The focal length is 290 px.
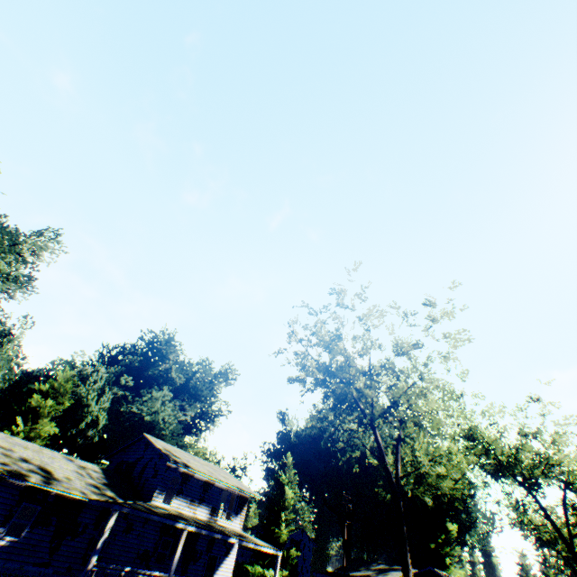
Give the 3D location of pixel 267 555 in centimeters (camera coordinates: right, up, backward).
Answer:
(-333, -4204, -4538)

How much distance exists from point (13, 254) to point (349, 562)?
66812mm

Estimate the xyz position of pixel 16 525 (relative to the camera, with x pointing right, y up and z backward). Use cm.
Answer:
(-1546, -1346, -1641)

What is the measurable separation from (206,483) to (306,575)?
188ft

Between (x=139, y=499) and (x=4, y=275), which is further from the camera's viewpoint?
(x=4, y=275)

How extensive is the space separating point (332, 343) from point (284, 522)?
144 feet

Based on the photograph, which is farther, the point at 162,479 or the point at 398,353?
the point at 162,479

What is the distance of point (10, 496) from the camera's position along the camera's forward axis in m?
16.4

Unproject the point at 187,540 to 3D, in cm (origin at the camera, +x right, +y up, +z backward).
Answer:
(-809, -2010, -2302)

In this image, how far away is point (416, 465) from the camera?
2062 centimetres

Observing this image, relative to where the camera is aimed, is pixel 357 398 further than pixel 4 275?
No

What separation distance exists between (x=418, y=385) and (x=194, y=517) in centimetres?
2072

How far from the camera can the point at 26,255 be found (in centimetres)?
3953

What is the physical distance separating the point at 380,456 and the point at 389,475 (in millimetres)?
1266

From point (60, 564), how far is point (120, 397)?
86.3 feet

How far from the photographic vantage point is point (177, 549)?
17844mm

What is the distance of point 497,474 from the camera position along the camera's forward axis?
3669 centimetres

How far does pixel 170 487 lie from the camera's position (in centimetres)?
2361

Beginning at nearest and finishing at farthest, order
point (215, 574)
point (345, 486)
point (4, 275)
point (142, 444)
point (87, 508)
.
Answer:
point (87, 508) → point (215, 574) → point (142, 444) → point (4, 275) → point (345, 486)

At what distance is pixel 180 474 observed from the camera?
24.2 m

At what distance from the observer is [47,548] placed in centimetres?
1689

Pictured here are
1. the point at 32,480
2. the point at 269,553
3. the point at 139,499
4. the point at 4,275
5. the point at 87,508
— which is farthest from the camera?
the point at 269,553

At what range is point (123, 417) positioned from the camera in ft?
130
